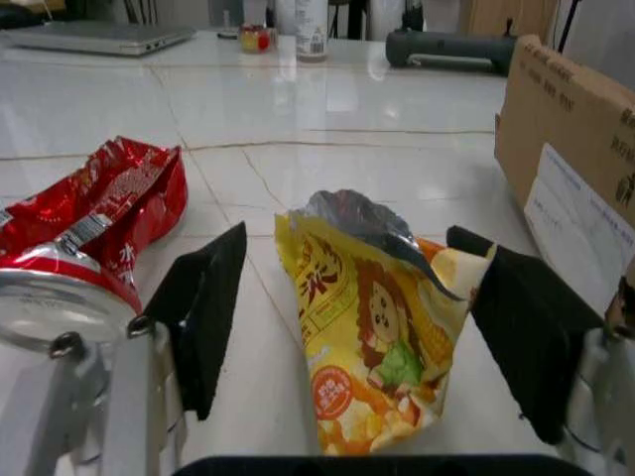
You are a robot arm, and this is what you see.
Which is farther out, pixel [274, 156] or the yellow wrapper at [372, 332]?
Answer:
Pixel [274, 156] is deeper.
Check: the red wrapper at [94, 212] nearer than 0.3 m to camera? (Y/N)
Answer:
Y.
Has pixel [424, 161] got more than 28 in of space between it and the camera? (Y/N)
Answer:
N.
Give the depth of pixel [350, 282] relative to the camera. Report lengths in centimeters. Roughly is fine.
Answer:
Depth: 14 cm.
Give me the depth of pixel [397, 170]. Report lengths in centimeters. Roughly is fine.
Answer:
28 cm.
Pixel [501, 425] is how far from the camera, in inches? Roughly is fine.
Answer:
5 in.
